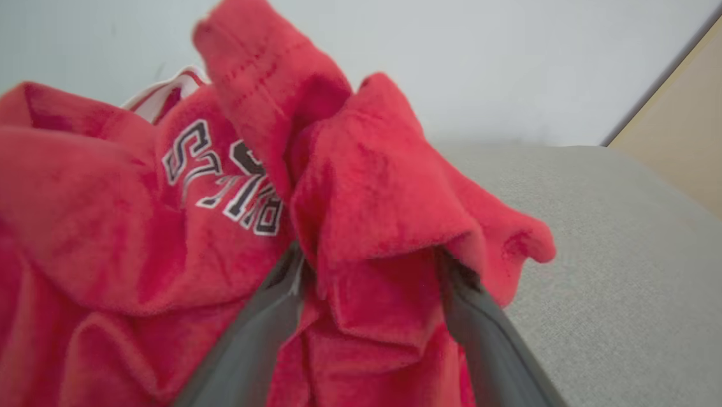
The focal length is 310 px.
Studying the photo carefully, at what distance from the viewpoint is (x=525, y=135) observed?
2.013ft

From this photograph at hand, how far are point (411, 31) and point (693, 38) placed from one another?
0.736 meters

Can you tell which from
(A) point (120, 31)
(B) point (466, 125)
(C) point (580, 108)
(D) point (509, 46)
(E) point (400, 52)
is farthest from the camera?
(C) point (580, 108)

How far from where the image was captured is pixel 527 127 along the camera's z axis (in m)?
0.605

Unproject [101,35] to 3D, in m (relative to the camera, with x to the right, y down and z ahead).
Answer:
(-0.223, -0.144, 0.273)

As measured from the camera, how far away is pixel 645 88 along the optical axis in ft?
2.230

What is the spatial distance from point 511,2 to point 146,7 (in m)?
0.419

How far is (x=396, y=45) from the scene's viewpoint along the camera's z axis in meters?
0.387

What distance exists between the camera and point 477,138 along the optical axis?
1.862ft

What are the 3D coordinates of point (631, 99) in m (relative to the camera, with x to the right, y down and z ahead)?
(0.628, -0.246, 0.684)

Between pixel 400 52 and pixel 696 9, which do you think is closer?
pixel 400 52

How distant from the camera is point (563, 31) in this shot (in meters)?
0.485

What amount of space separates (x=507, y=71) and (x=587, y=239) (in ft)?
1.082

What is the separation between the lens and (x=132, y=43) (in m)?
0.286

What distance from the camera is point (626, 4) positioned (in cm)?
49.7

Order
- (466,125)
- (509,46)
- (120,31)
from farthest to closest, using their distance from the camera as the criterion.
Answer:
1. (466,125)
2. (509,46)
3. (120,31)

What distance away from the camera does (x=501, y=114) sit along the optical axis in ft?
1.816

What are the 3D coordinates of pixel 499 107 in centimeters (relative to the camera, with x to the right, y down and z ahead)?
(24.3, -16.9, 54.1)

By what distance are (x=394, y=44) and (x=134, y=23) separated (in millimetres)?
262

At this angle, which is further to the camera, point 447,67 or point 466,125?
point 466,125

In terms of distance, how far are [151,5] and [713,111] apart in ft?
3.367

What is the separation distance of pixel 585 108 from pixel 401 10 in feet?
1.679

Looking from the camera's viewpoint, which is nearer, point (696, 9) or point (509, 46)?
point (509, 46)
